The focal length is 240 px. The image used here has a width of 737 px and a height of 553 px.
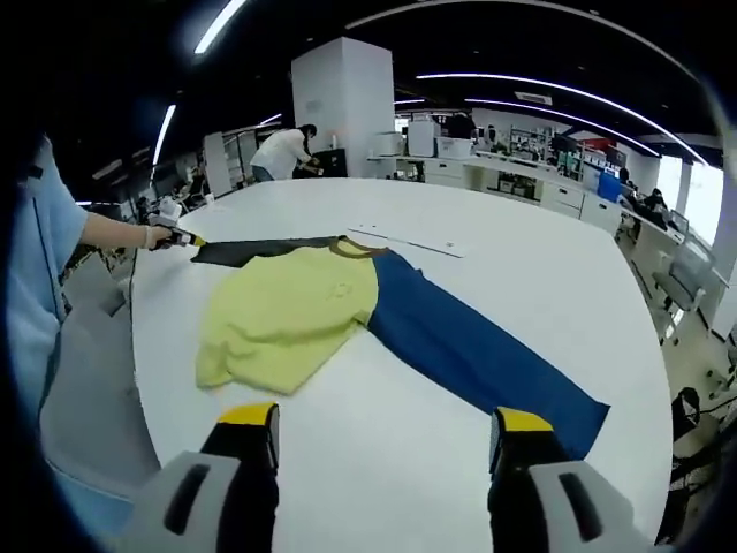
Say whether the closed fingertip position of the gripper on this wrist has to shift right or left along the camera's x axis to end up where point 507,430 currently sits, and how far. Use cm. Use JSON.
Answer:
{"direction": "right", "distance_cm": 3.9}

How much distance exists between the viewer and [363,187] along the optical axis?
101.0 cm

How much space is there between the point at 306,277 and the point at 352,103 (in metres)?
2.829

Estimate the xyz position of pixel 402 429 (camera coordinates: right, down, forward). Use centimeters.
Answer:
(2.0, 12.4, 20.0)

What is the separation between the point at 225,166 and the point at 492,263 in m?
6.389

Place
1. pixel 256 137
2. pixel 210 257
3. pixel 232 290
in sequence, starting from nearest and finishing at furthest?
pixel 232 290, pixel 210 257, pixel 256 137

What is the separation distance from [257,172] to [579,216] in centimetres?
290.0

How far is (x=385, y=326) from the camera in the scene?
29.7cm

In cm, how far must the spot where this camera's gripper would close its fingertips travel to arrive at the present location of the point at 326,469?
12.1

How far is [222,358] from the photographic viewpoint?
247mm

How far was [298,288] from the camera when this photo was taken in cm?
38.2

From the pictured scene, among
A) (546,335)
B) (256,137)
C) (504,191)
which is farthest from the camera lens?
(256,137)

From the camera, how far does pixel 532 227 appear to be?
0.584 m

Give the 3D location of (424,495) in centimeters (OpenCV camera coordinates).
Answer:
(3.5, 16.4, 14.6)

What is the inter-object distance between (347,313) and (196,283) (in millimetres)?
400

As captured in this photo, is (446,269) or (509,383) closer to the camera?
(509,383)

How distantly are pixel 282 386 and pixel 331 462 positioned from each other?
0.330 feet

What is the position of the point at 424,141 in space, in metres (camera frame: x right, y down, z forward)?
(0.423, -1.518, 2.023)

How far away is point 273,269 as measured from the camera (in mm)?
441

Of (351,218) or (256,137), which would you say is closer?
(351,218)

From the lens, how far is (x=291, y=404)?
22.3 centimetres

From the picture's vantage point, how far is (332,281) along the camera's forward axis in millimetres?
394

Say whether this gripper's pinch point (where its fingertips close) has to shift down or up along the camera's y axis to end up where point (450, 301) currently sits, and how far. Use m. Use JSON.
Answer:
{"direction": "up", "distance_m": 0.046}

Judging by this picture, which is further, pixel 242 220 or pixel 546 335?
pixel 242 220

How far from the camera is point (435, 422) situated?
0.666 ft

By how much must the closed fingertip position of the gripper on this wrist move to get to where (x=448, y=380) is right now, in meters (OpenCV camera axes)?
(0.059, 0.035, 0.110)

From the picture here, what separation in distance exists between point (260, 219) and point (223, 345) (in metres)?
0.649
